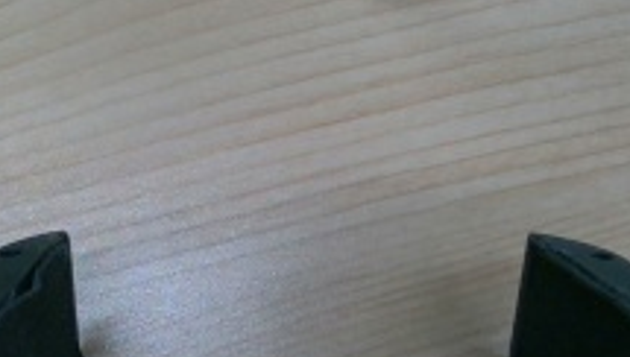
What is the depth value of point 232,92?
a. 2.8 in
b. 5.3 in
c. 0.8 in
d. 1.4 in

b. 5.3 in

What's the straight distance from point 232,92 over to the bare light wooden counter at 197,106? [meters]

0.008 m.

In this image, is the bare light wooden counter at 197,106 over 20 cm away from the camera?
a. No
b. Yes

a. No

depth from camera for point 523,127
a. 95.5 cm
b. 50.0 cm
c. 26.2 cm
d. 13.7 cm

d. 13.7 cm

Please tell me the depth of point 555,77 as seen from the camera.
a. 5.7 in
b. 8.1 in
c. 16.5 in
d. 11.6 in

a. 5.7 in

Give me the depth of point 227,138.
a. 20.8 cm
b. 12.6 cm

b. 12.6 cm

